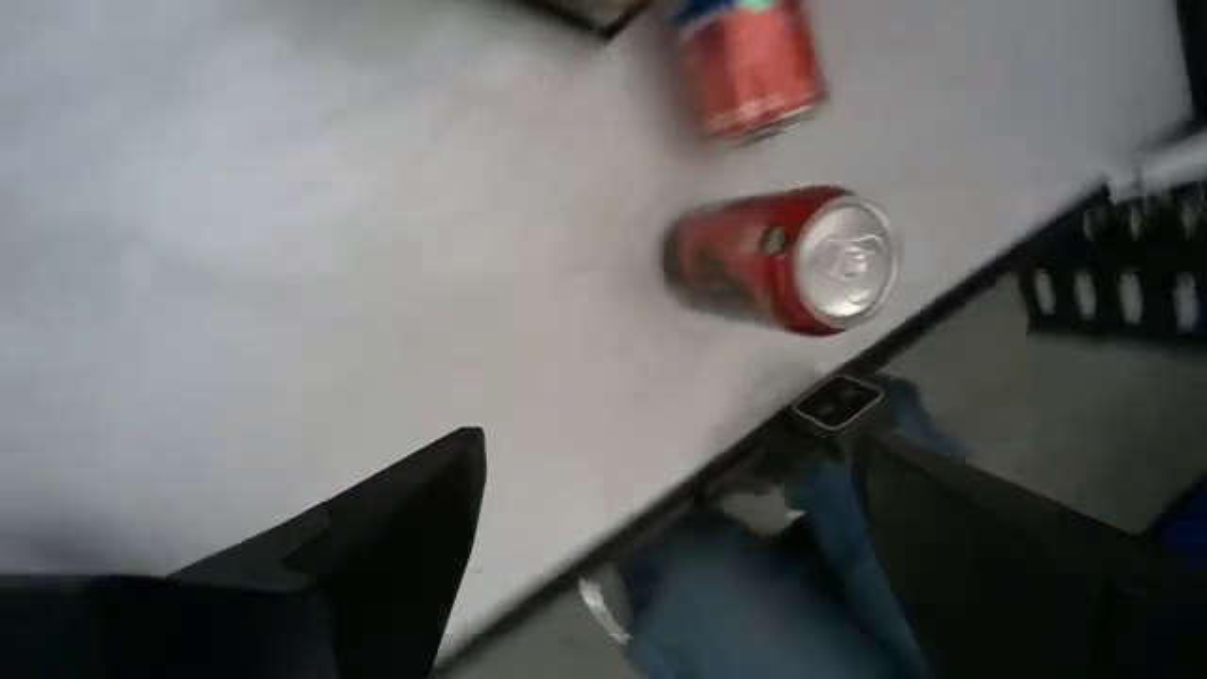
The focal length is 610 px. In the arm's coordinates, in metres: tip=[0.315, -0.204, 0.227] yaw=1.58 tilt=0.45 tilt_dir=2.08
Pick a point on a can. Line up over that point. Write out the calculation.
Can: pixel (781, 261)
Spot straight below the gripper: (459, 326)
Gap right in the picture ~ 0.110 m
Gap up in the picture ~ 0.033 m
Picture right, in the arm's axes = (cos(yaw), sin(yaw)) = (cos(1.58), sin(1.58)) = (-0.009, 1.000)
Picture up, in the arm's axes = (-sin(yaw), cos(yaw)) = (-1.000, -0.009)
Move = gap right * picture right + gap up * picture up = 0.110 * (-0.009, 1.000) + 0.033 * (-1.000, -0.009) = (-0.034, 0.110) m
Goal = tip + move = (0.315, -0.204) + (-0.034, 0.110) = (0.281, -0.094) m
Length of the move = sqrt((-0.034)**2 + 0.110**2) = 0.115 m
Lined up before the move (within 0.02 m)? 0.115 >= 0.02, so no
